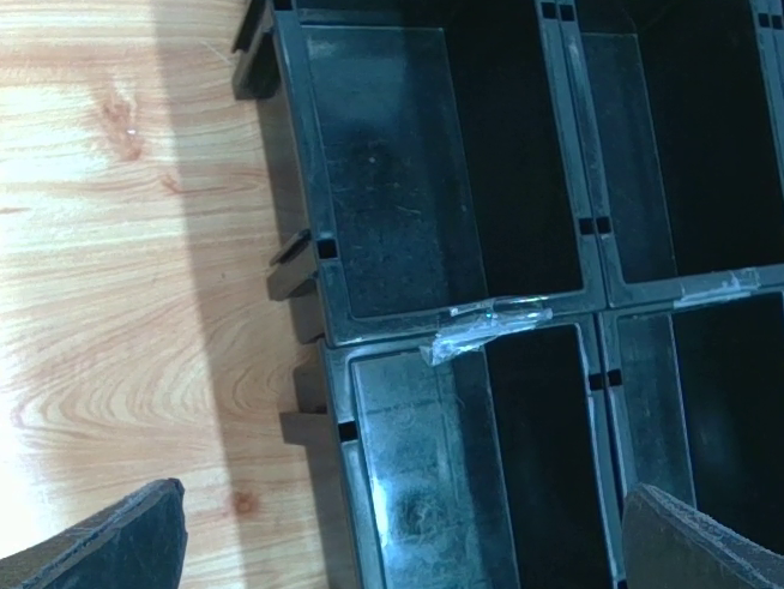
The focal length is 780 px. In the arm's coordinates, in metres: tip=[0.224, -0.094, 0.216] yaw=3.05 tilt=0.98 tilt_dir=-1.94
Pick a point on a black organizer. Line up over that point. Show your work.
Black organizer: pixel (621, 149)
Going straight down, the gripper lands at: (221, 466)
Error right in the image ≈ 0.208 m
Error up in the image ≈ 0.172 m
Image right, in the arm's axes = (cos(yaw), sin(yaw)) = (cos(3.05), sin(3.05)) = (-0.996, 0.091)
Image up, in the arm's axes = (-sin(yaw), cos(yaw)) = (-0.091, -0.996)
Move = error right · image right + error up · image up = 0.208 · (-0.996, 0.091) + 0.172 · (-0.091, -0.996) = (-0.223, -0.152) m
Goal = tip + move = (0.224, -0.094) + (-0.223, -0.152) = (0.001, -0.246) m
Length of the move = √((-0.223)² + (-0.152)²) = 0.270 m
Lined up before the move (within 0.02 m)? 0.270 ≥ 0.02, so no
